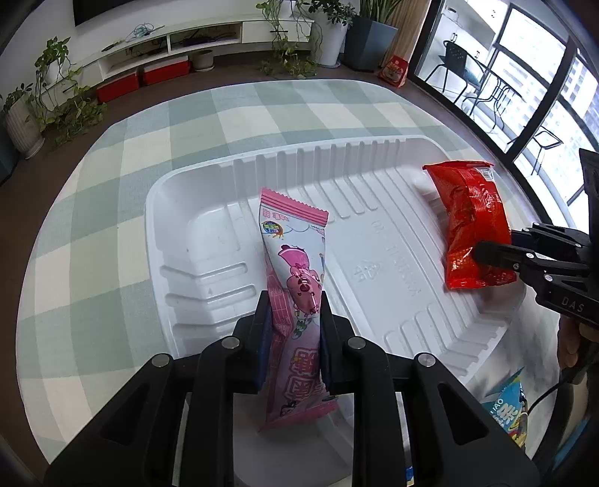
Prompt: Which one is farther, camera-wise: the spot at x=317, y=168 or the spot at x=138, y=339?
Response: the spot at x=317, y=168

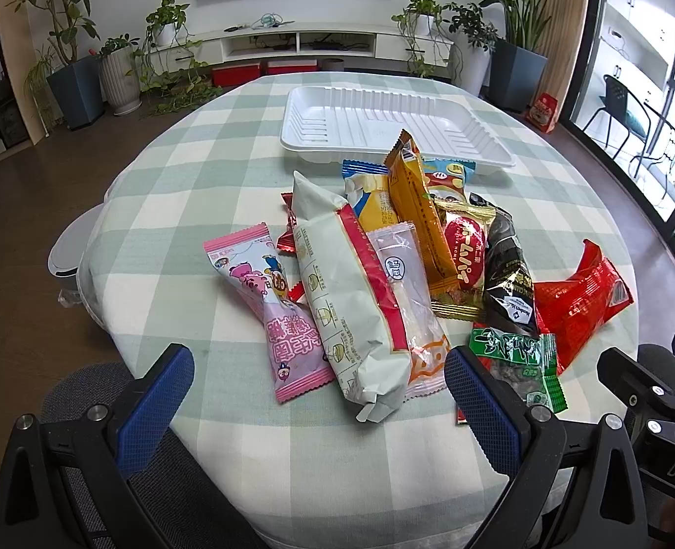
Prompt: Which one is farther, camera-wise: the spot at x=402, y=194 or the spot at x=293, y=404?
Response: the spot at x=402, y=194

